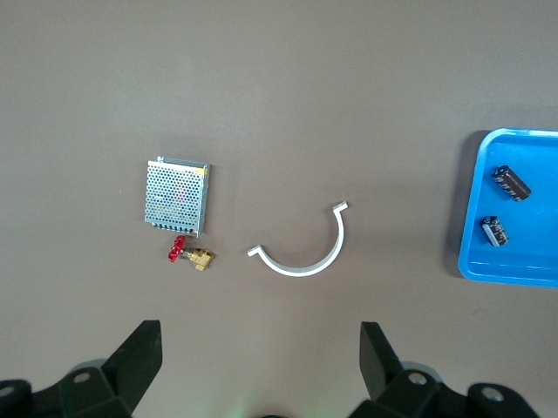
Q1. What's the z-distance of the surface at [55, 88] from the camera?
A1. 59.8 cm

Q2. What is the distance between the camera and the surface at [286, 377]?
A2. 68.7 cm

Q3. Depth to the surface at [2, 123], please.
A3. 61.6 cm

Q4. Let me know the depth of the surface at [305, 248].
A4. 63.0 cm

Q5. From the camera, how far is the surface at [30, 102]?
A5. 60.5 cm

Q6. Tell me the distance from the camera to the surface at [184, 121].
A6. 59.6 cm

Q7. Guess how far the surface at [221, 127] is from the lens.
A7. 59.5 cm

